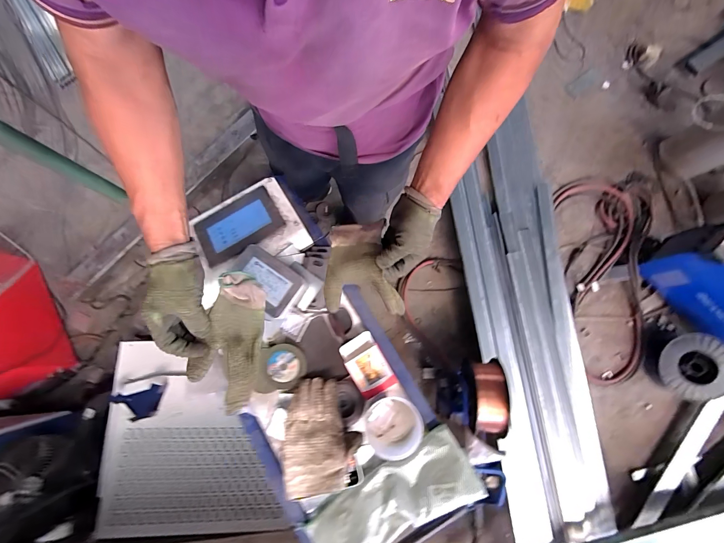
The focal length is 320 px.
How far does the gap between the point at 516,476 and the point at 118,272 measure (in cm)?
190.1

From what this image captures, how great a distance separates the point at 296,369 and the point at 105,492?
1.097 meters

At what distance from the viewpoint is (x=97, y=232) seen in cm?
151.2

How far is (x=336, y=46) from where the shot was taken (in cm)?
26.5

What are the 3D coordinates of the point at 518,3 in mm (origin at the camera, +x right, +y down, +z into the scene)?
(151, -258, 303)

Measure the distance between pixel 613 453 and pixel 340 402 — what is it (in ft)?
4.453

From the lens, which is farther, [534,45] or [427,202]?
[427,202]

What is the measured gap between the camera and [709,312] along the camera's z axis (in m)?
1.262

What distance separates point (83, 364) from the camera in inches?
54.98

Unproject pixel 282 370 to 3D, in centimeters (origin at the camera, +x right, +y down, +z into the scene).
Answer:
(-18.3, 22.9, 72.7)

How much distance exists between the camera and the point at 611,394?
1.382 meters

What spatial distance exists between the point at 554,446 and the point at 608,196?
3.764ft

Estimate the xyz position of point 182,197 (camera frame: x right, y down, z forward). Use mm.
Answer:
(-256, -105, 449)

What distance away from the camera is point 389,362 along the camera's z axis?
28.86 inches

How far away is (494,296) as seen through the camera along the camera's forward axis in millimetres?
1334

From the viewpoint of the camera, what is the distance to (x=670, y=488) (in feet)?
4.070

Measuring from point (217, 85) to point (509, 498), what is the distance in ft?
7.548

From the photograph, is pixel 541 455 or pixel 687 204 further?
pixel 687 204

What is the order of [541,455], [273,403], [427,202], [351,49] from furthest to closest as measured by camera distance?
[541,455] > [273,403] > [427,202] > [351,49]

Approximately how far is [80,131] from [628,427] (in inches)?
112.10

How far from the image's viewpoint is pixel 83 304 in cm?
149.4

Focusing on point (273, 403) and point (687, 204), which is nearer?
point (273, 403)

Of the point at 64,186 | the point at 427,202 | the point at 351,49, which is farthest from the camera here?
the point at 64,186
